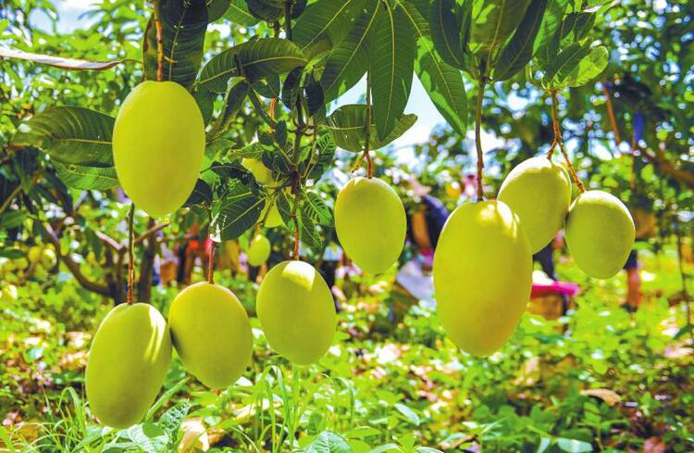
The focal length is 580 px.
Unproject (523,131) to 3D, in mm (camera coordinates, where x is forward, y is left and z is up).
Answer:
(1962, -600, 324)

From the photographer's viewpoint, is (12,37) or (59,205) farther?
(59,205)

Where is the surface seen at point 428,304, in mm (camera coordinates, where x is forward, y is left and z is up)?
(2561, -364, -345)

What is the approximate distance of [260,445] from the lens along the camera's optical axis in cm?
127

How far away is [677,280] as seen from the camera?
467cm

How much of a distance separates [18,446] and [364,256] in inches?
53.0

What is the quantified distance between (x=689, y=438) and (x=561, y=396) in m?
0.63

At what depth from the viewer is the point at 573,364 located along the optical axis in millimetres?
2178

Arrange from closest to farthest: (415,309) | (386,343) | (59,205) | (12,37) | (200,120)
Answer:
(200,120), (12,37), (59,205), (415,309), (386,343)

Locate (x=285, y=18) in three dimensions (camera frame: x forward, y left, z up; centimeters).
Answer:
(49, 5, 17)

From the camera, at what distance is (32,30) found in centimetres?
167

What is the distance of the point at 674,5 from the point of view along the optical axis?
1.60 metres

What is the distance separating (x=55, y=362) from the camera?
2.12 meters

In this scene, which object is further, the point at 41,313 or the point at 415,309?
the point at 41,313

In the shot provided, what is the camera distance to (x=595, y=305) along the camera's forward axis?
371 cm

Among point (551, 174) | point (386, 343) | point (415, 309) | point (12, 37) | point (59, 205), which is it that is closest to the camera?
point (551, 174)

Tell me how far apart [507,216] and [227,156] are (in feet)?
1.05

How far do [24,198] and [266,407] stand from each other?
984mm

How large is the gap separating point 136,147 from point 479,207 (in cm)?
23

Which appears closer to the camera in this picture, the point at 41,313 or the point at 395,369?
the point at 395,369

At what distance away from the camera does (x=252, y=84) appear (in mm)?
487

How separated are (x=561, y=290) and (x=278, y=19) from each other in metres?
2.90

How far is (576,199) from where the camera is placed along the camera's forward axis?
0.53 meters
